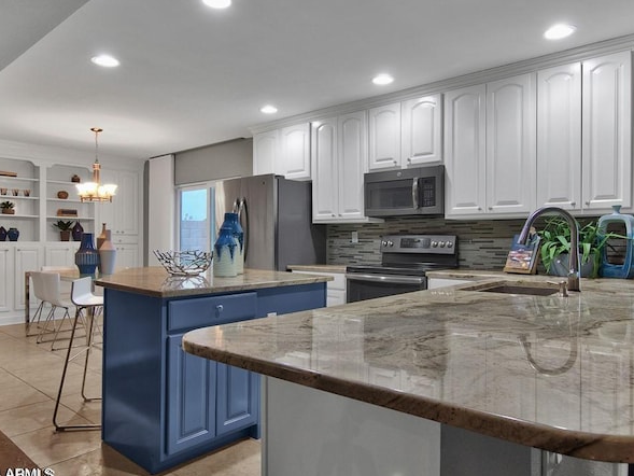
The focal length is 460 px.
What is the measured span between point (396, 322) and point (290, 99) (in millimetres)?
3305

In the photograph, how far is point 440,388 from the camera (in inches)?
23.9

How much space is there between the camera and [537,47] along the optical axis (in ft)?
9.76

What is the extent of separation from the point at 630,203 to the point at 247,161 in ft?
12.9

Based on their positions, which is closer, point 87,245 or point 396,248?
point 87,245

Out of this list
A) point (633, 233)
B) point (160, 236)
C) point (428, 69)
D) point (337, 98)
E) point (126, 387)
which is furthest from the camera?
point (160, 236)

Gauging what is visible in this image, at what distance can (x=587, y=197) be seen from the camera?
2946 mm

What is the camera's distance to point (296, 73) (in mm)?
3440

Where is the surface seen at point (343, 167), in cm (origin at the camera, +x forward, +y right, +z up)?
(425, 25, 66)

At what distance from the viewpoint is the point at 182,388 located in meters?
2.06

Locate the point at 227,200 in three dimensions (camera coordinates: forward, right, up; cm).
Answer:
(464, -91, 38)

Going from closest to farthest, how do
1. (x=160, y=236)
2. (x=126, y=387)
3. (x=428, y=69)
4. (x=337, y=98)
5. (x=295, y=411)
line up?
(x=295, y=411)
(x=126, y=387)
(x=428, y=69)
(x=337, y=98)
(x=160, y=236)

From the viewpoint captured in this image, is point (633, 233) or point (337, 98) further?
point (337, 98)

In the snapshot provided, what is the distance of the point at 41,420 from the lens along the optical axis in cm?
266

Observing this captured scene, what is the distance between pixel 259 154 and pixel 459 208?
2338mm

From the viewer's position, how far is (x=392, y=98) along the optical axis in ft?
12.8

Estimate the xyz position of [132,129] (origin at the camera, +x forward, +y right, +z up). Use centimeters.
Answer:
(506, -205, 121)

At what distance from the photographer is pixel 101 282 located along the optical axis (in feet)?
7.39

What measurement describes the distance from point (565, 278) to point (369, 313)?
2061 millimetres

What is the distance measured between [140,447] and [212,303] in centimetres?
75

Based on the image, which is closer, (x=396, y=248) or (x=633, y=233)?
(x=633, y=233)

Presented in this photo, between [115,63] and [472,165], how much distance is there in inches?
106

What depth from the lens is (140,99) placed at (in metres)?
4.01
